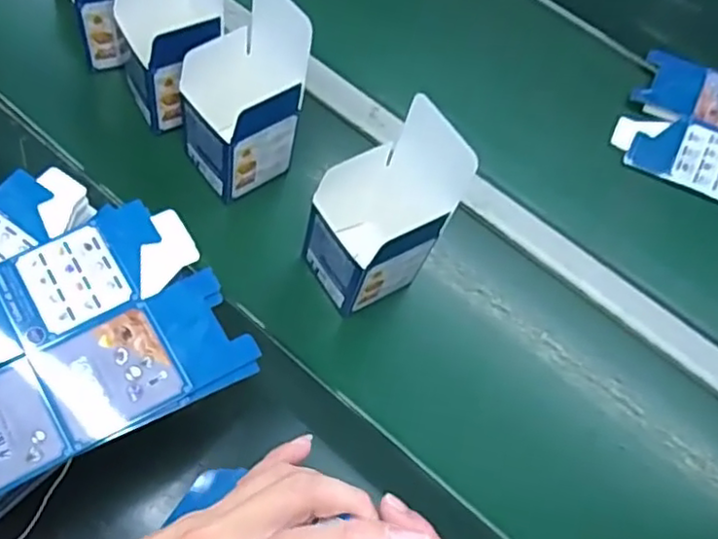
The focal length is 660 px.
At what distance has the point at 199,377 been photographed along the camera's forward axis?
1.459 feet

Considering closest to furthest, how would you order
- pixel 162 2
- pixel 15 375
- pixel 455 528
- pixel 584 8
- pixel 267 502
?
pixel 267 502 → pixel 15 375 → pixel 455 528 → pixel 162 2 → pixel 584 8

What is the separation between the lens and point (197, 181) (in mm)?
676

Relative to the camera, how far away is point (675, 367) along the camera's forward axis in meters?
0.68

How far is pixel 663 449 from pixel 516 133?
1.258 feet

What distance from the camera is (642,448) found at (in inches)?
25.06

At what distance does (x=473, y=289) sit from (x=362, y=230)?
124 millimetres

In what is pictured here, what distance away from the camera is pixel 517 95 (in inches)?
33.00

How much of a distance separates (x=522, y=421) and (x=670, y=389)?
137mm

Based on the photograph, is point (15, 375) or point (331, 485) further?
point (15, 375)

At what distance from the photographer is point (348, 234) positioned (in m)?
0.69

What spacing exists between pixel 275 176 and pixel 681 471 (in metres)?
0.47

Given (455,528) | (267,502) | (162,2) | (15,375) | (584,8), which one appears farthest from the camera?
(584,8)

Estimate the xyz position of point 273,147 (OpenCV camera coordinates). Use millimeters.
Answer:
(-85, -115, 649)

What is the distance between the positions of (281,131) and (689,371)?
17.45 inches

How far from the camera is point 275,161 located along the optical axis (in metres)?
0.67

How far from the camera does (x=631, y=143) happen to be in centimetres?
77.5

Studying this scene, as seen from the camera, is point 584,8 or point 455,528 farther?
point 584,8

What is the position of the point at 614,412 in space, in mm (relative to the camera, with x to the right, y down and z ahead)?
(230, 135, 647)

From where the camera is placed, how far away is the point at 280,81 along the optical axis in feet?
2.02

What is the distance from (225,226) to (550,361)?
341 millimetres

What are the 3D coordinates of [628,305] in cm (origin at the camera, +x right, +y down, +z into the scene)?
(25.4, 3.9, 69.3)

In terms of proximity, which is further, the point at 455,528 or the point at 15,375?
the point at 455,528
